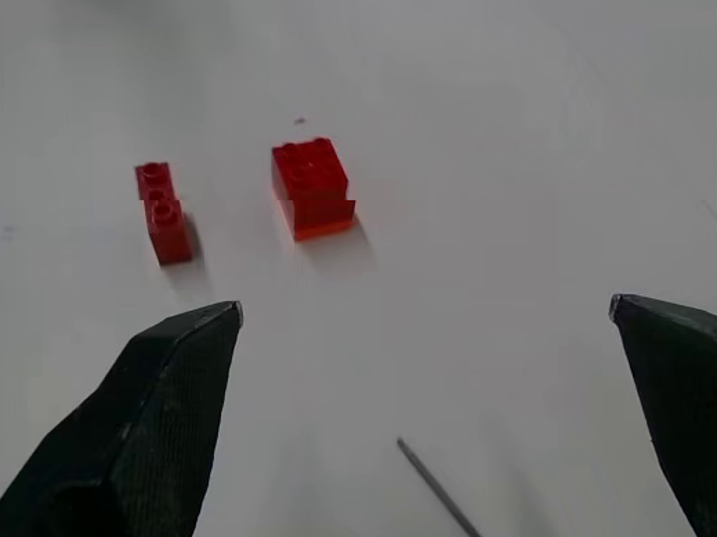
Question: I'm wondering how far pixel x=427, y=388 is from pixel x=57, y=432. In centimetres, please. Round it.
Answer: Close to 19 cm.

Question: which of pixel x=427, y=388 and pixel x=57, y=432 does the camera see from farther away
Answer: Pixel x=427, y=388, by depth.

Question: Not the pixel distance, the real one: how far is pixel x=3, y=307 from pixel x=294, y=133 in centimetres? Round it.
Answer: My estimate is 16 cm.

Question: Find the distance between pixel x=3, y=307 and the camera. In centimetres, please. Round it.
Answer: Somewhere near 23 cm.

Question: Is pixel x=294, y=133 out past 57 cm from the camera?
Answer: nope

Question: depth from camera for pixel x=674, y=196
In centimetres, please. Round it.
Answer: Estimated at 33 cm.

